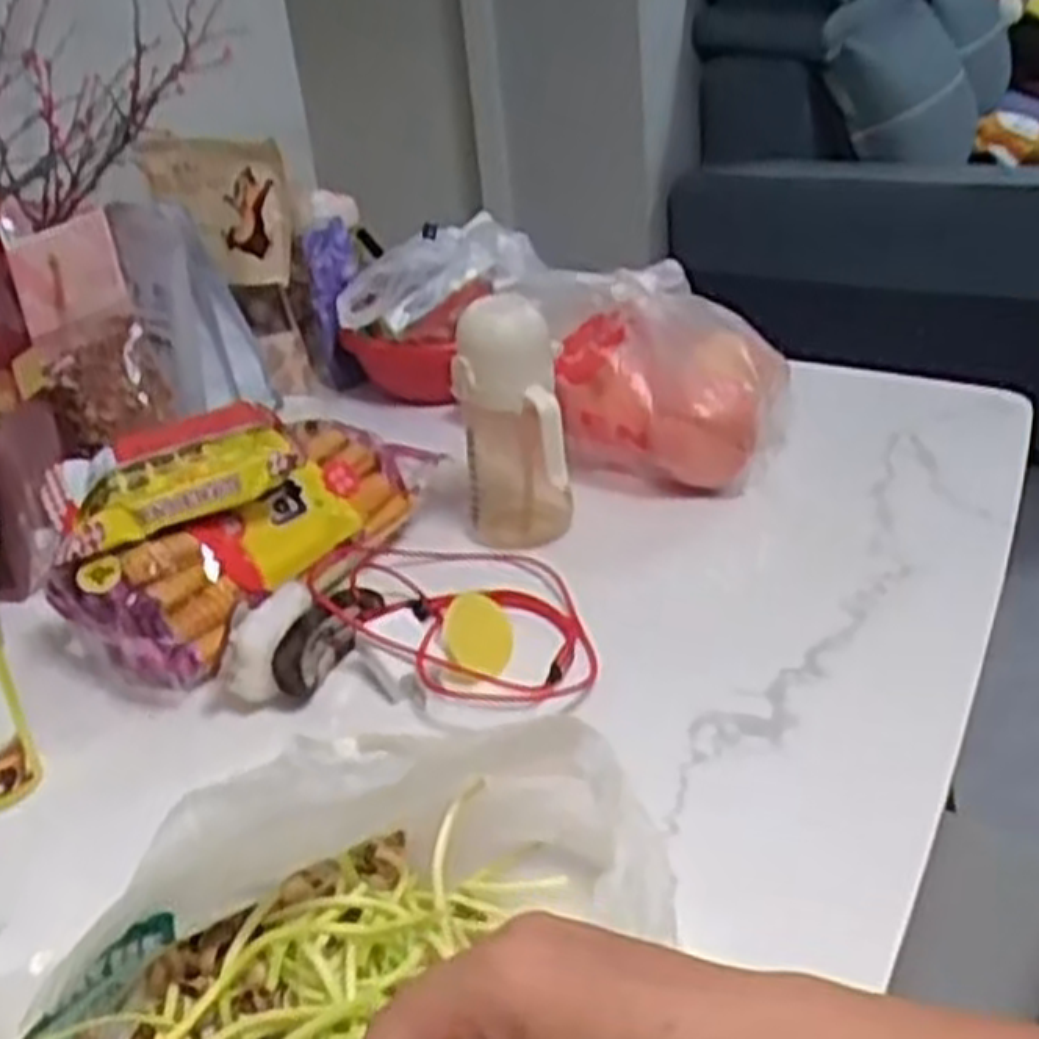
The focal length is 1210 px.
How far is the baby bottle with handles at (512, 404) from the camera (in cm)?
84.7
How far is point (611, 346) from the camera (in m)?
0.928
